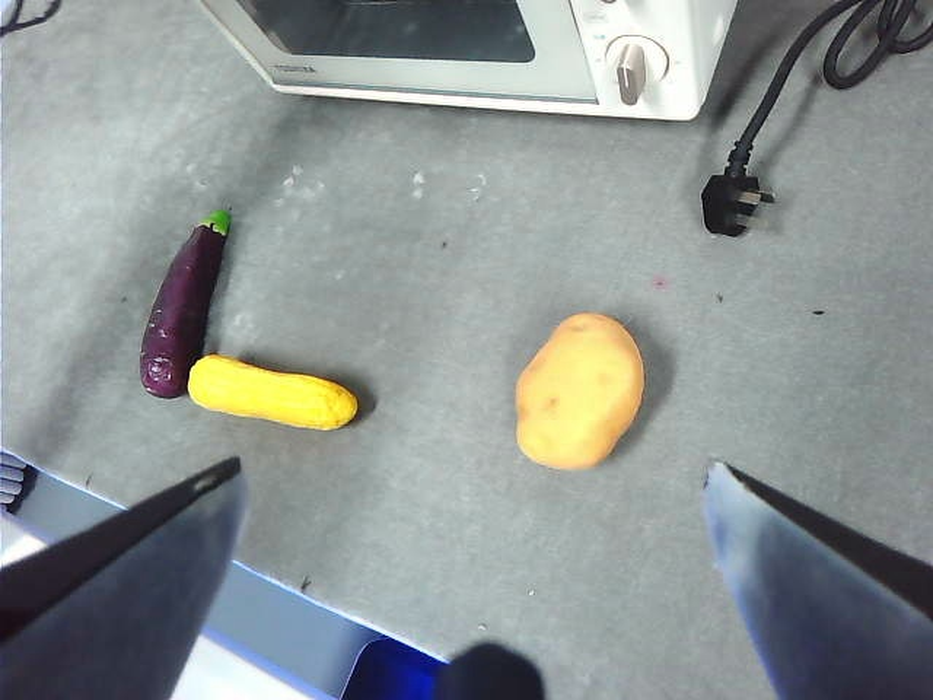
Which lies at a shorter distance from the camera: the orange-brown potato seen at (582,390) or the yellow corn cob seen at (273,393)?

The orange-brown potato.

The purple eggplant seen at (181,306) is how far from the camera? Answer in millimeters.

508 mm.

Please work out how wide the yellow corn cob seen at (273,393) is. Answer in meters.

0.035 m.

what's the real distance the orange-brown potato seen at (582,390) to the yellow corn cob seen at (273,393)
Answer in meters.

0.214 m.

